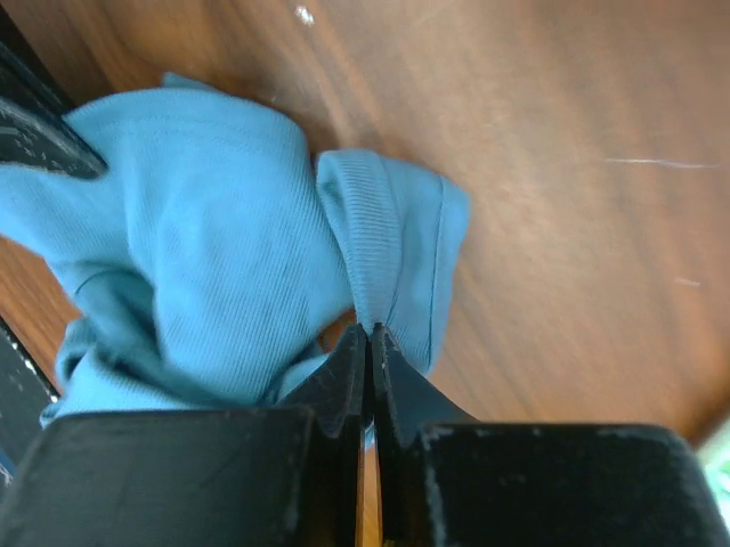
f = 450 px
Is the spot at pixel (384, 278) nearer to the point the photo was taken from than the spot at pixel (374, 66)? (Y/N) Y
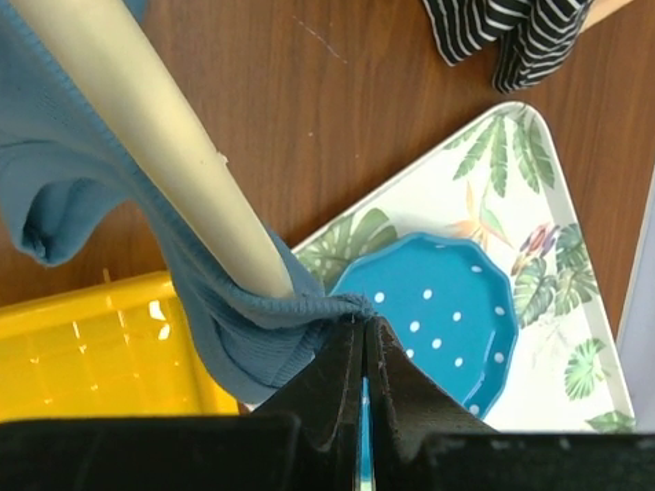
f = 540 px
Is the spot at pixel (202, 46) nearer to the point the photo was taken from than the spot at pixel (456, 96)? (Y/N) Y
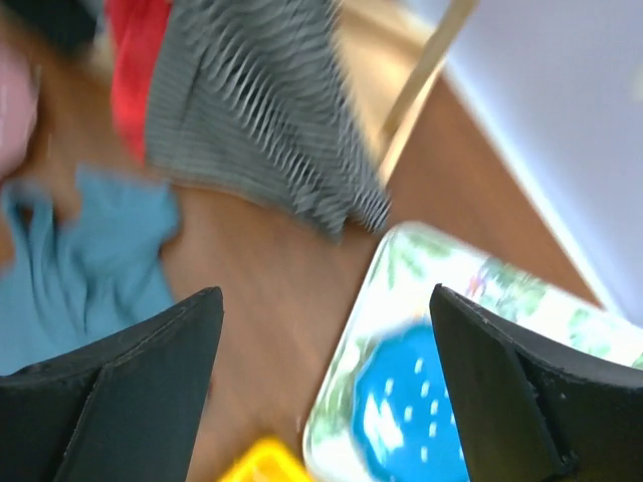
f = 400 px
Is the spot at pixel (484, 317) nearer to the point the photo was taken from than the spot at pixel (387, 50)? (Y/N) Y
